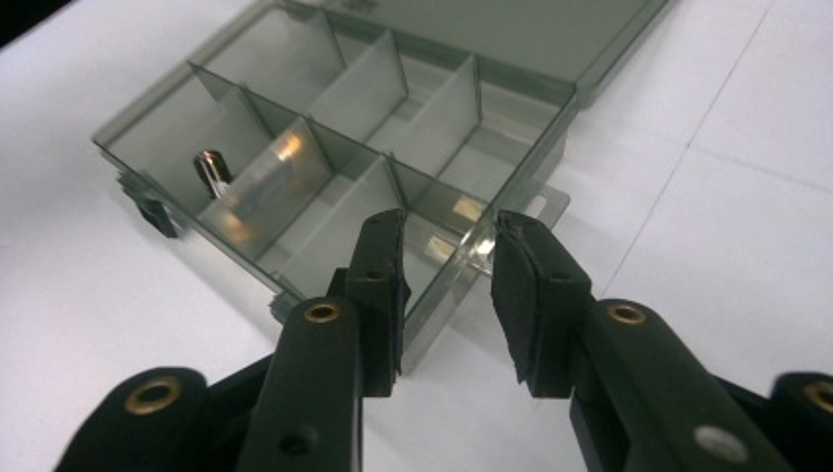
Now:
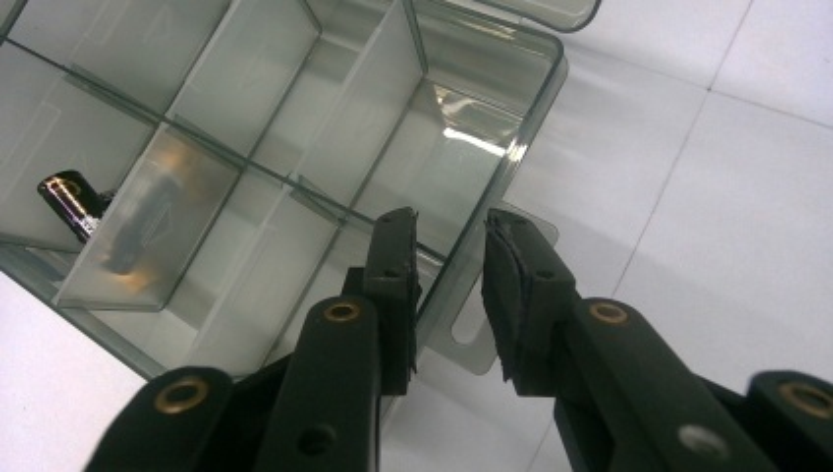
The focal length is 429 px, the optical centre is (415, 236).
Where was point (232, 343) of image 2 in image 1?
[316, 265]
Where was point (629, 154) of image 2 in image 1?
[628, 183]
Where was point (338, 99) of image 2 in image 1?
[423, 111]
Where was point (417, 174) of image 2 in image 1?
[466, 185]
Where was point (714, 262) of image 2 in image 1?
[694, 259]
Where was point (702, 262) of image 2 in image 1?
[685, 258]
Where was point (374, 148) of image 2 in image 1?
[436, 163]
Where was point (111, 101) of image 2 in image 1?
[255, 116]
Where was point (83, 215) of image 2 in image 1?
[218, 180]
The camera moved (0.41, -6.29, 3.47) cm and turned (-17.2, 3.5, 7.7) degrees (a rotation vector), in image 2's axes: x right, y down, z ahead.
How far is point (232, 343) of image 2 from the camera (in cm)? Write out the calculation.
Match in image 1: (316, 265)
Lens distortion: small
Corrected for the turn = (316, 265) rotated by (17.2, -3.5, -7.7) degrees = (282, 150)
Shift in y = 150 - 343 = -193 px
Pixels from centre = 150 - 236 = -86 px
Depth = (focal length · move down - pixels from centre · move ahead) / shift = (429 · (-6.29) - (-86) · 3.47) / (-193) = (-2698.41 - (-298.42)) / (-193) = -2399.99 / (-193) = 12.4 cm
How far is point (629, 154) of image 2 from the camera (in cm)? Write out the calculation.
Match in image 1: (628, 183)
Lens distortion: small
Corrected for the turn = (628, 183) rotated by (17.2, -3.5, -7.7) degrees = (596, 17)
Shift in y = 17 - 154 = -137 px
Pixels from centre = 17 - 236 = -219 px
Depth = (focal length · move down - pixels from centre · move ahead) / shift = (429 · (-6.29) - (-219) · 3.47) / (-137) = (-2698.41 - (-759.93)) / (-137) = -1938.48 / (-137) = 14.1 cm
